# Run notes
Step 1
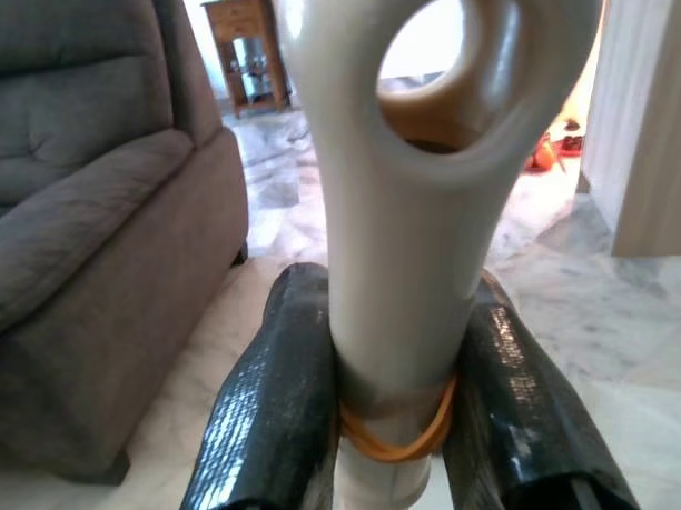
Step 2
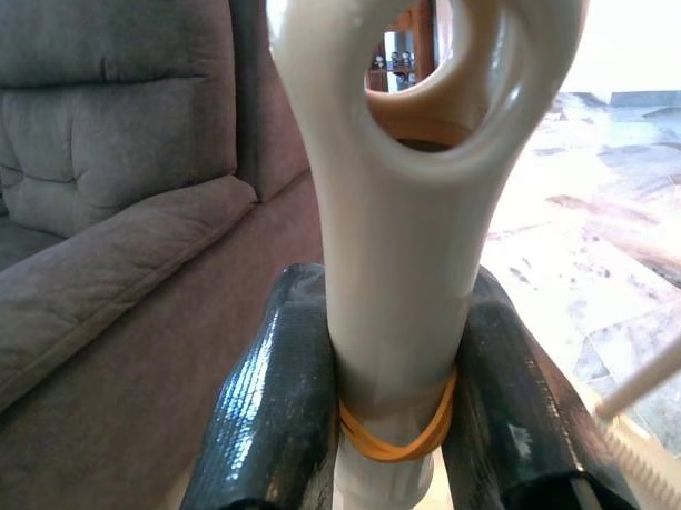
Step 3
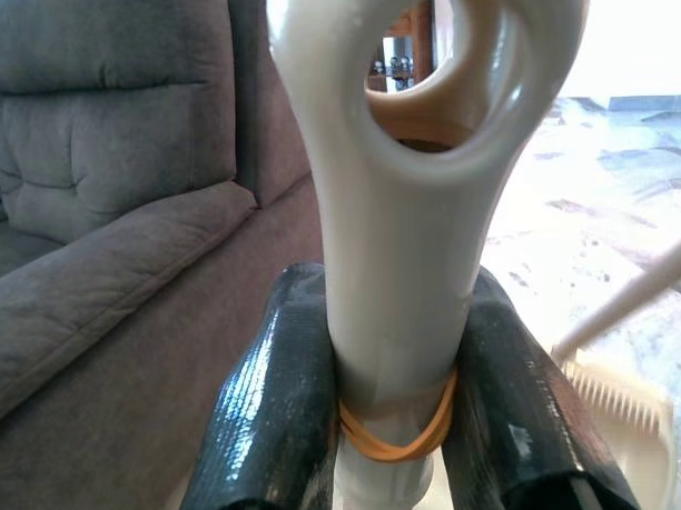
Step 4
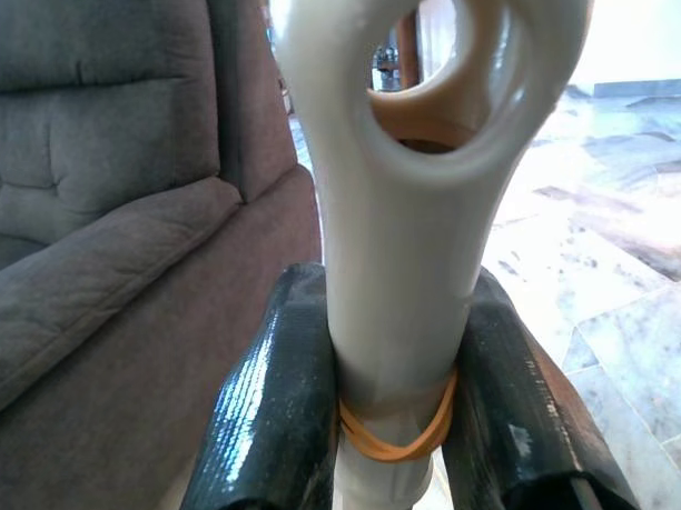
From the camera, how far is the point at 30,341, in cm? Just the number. 55.9
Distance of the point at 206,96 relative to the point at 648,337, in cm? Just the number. 106.6
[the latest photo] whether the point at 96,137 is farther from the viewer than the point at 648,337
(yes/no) no
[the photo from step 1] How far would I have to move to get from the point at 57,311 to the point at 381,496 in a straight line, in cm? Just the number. 87.8
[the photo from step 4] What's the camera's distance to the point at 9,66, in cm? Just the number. 87.4
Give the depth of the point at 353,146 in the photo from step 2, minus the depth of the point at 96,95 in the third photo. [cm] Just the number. -77.4
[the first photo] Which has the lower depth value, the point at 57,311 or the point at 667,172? point at 57,311
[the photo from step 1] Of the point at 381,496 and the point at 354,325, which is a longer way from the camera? point at 381,496
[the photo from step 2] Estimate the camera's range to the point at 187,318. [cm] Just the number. 74.2
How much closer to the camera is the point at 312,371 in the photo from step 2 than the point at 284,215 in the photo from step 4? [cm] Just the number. 88.3
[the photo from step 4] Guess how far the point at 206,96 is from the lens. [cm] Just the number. 81.1
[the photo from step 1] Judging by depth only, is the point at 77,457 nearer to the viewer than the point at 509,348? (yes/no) no
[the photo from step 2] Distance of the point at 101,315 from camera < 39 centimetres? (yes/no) no
